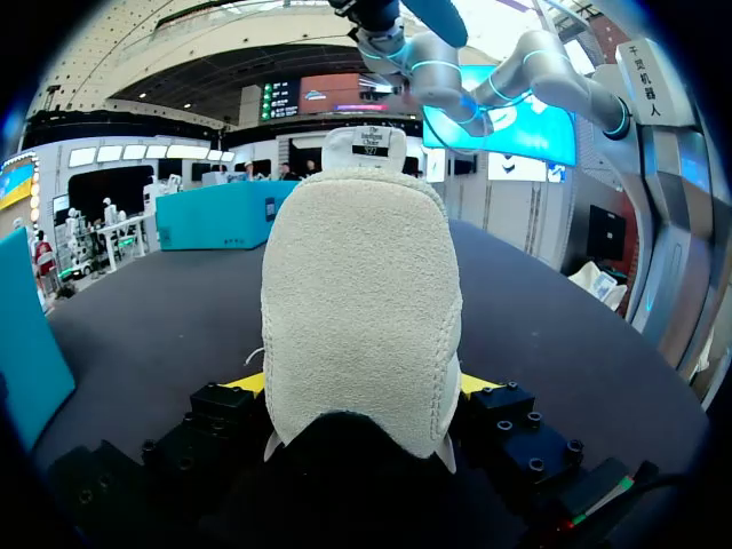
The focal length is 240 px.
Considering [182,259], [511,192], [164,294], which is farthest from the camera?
[511,192]

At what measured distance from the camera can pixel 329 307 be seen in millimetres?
60

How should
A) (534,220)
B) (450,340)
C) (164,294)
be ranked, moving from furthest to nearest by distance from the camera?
(534,220) > (164,294) > (450,340)

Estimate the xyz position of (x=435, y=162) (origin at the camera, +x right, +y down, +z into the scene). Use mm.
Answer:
(1683, -2770, 5073)

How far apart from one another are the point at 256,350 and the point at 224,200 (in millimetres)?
376

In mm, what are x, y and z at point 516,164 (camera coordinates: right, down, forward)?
(2611, -1989, 3193)

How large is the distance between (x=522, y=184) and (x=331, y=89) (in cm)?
459.4

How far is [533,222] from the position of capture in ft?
9.86

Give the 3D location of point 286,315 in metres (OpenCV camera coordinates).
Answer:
(-0.021, 0.009, 0.062)

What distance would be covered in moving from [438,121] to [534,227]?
2739mm

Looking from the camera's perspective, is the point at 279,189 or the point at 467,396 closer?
the point at 467,396

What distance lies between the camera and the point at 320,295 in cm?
6.1

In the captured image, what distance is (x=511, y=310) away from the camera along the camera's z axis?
246 millimetres

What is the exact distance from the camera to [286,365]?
60 mm

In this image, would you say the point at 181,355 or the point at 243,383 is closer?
the point at 243,383

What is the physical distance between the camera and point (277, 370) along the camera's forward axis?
0.200 feet

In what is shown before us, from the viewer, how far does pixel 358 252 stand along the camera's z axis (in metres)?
0.06

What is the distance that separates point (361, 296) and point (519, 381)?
160 millimetres

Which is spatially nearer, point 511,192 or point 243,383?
point 243,383

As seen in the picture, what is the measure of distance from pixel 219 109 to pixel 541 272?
7.67 metres

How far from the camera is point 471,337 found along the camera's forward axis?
199 millimetres

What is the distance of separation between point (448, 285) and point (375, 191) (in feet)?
0.10

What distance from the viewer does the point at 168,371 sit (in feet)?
0.43
